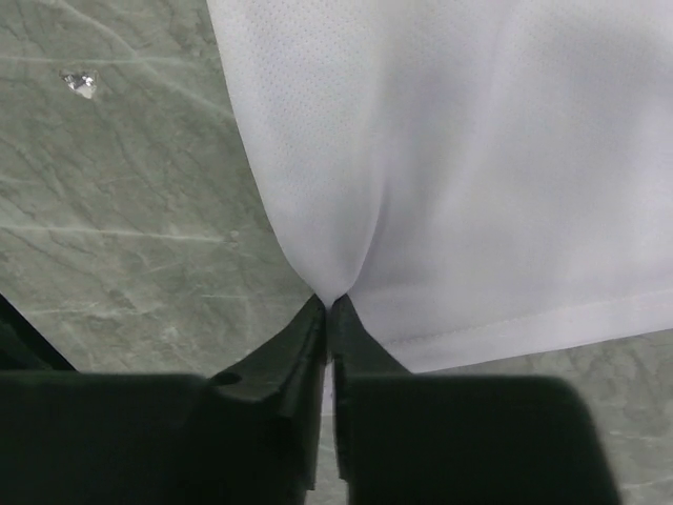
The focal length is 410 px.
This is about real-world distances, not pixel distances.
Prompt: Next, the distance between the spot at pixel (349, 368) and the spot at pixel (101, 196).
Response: 0.098 m

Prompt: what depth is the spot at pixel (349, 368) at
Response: 0.080 m

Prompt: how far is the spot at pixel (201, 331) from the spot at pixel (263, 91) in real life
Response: 0.094 m

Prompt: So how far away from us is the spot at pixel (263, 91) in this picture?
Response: 0.109 m

